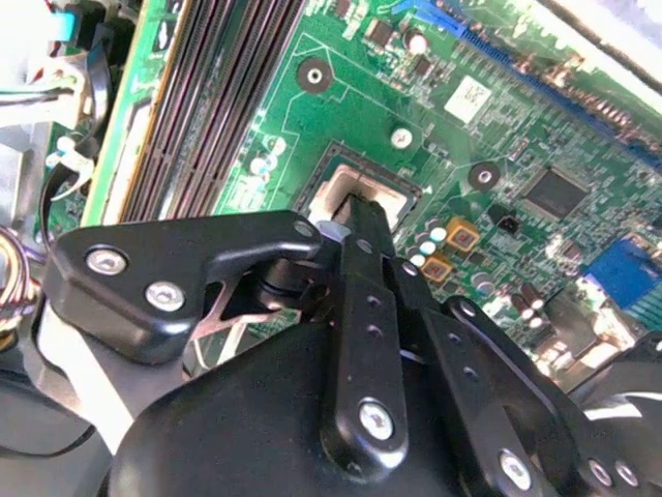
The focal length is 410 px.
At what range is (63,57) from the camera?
0.128 meters

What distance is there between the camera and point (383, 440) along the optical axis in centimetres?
6.2

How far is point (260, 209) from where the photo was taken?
17.2cm

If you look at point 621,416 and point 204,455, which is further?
point 621,416

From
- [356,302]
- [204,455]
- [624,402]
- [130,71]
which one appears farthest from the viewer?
[624,402]

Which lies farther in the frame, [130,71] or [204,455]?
[130,71]

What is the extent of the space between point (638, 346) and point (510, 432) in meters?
0.090

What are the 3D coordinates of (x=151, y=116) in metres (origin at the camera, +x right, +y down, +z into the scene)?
(-0.064, -0.046, 0.146)

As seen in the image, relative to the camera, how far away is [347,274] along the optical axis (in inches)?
3.96

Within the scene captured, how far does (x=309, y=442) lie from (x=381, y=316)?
0.034 m

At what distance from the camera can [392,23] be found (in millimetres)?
134

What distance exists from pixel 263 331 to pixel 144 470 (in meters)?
0.148

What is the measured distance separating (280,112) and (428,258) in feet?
0.275

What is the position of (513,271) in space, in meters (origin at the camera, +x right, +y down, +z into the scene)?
(0.083, 0.012, 0.184)

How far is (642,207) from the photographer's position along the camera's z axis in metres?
0.164

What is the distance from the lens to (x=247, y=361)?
0.071 meters

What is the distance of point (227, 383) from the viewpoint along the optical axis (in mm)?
65
